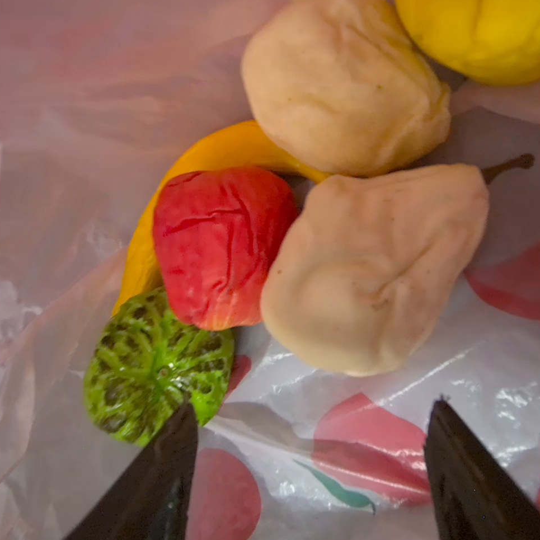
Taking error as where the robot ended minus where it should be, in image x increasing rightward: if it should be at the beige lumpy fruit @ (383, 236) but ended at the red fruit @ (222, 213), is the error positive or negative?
Negative.
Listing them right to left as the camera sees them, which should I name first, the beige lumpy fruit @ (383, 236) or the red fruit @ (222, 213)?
The beige lumpy fruit.
